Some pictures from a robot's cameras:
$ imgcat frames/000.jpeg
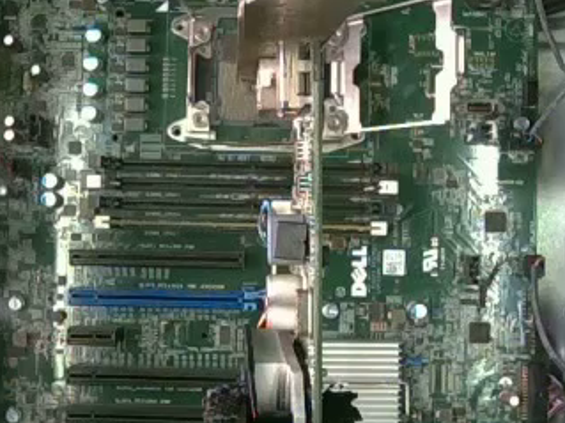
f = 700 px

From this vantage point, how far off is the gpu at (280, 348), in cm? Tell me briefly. About 15.1 cm.
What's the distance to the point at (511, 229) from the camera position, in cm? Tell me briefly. Around 37.2 cm.
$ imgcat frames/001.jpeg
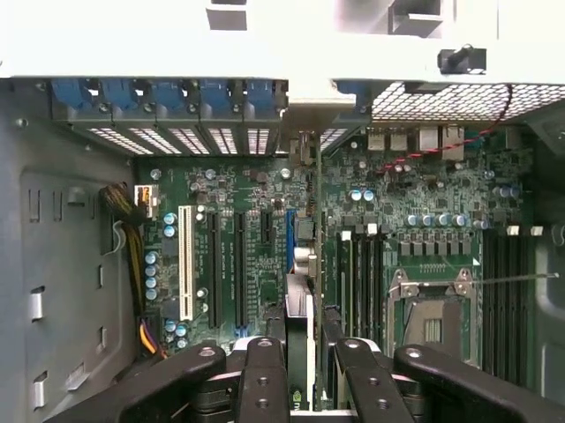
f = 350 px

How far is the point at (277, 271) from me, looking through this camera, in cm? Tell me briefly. I'd estimate 27.5 cm.
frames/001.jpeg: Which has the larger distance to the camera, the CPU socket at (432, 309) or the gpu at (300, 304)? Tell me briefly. The CPU socket sits farther back.
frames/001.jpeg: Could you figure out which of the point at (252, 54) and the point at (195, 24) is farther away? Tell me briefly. That would be the point at (195, 24).
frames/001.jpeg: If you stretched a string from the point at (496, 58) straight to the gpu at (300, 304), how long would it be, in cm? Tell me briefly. About 12.3 cm, straight-line.
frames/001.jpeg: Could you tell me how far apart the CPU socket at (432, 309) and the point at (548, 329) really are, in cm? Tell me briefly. approx 9.7 cm
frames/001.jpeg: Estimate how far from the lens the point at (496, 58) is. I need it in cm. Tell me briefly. Maybe 13.2 cm.
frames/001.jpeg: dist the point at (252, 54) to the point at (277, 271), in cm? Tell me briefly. I'd say 18.3 cm.
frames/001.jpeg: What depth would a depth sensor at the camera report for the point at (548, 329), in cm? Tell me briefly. Somewhere near 28.2 cm.
